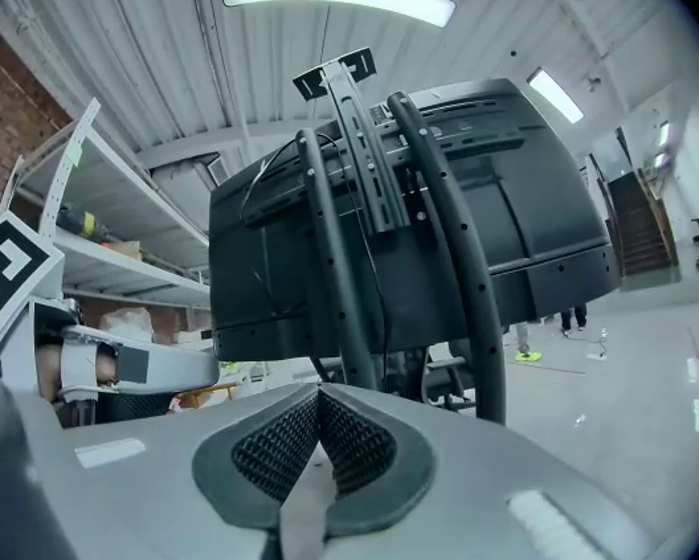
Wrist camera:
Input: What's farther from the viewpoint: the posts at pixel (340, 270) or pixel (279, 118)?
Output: Pixel (279, 118)
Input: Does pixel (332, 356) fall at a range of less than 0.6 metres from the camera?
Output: Yep
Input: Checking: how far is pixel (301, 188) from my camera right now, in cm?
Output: 41.3 centimetres
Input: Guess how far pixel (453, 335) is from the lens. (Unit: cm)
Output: 34.3 centimetres
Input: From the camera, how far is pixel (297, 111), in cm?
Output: 146.6 centimetres
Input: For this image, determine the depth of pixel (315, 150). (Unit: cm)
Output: 36.4 centimetres
